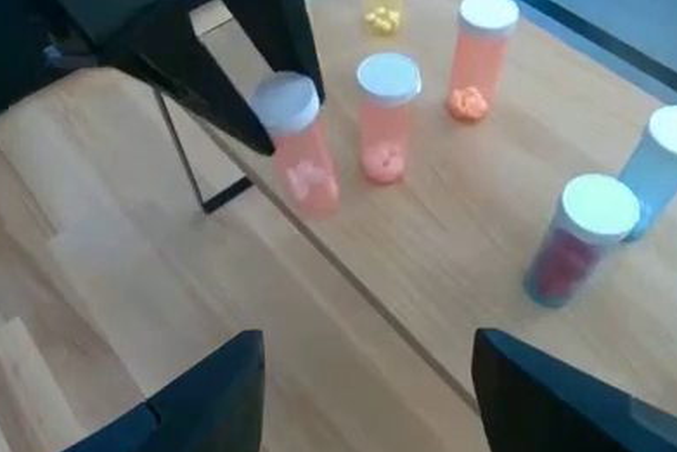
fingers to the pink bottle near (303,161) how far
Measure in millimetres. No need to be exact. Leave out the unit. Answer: 141
